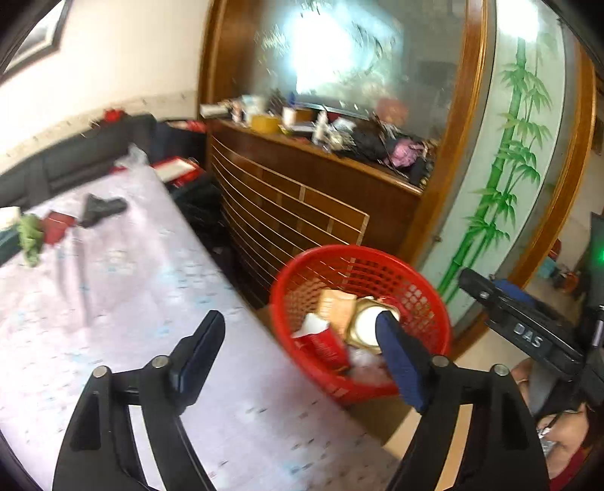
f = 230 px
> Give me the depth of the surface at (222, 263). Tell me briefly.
The surface at (222, 263) sits about 41.4 in away.
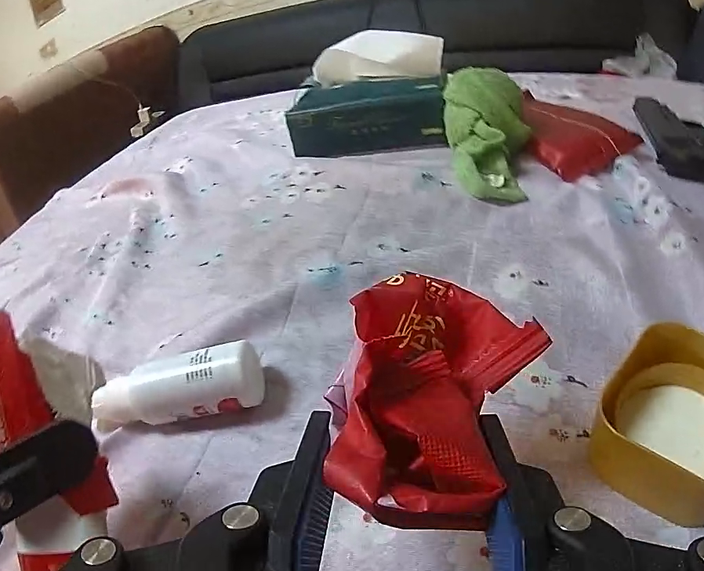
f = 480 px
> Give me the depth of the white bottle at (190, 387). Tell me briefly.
The white bottle at (190, 387) sits about 7.9 in away.
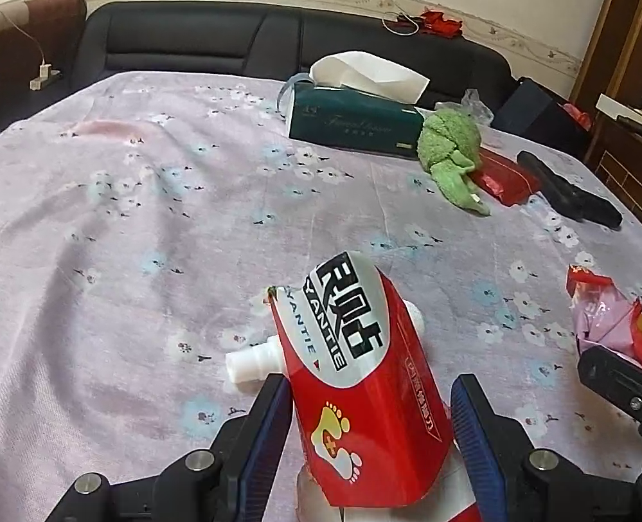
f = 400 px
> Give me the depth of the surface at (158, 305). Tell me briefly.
The surface at (158, 305) sits about 8.2 in away.
